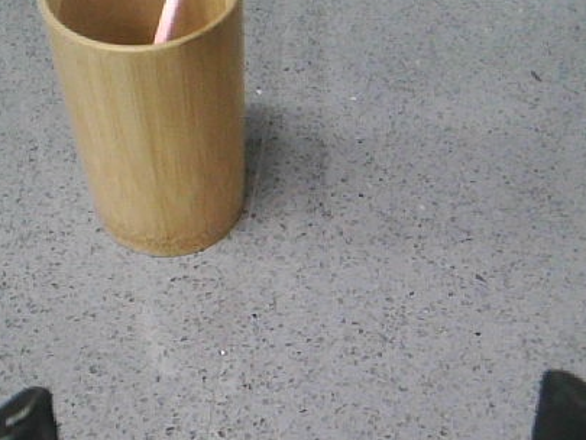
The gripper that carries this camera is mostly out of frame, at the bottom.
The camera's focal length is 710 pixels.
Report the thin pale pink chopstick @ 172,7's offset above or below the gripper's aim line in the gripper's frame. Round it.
up: 2 inches

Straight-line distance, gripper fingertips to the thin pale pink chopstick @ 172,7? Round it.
9 inches

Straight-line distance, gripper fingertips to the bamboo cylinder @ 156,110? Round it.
8 inches

